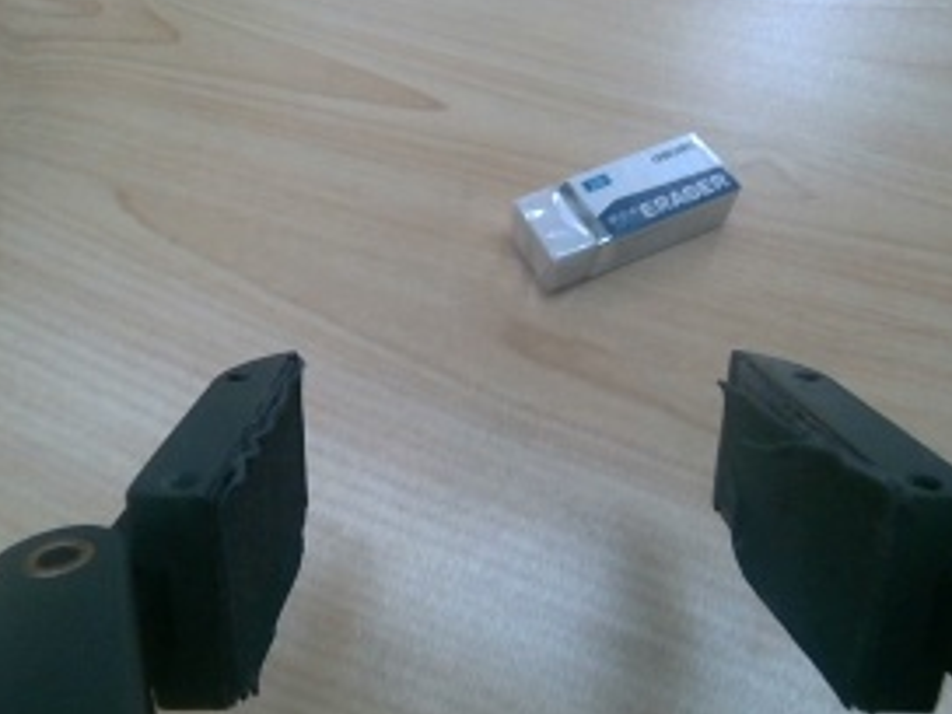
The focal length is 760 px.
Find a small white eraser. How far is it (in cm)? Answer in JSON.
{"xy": [652, 197], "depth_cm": 14.8}
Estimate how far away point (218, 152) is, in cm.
17.2
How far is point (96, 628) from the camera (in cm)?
5.8
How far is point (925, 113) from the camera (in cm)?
17.5
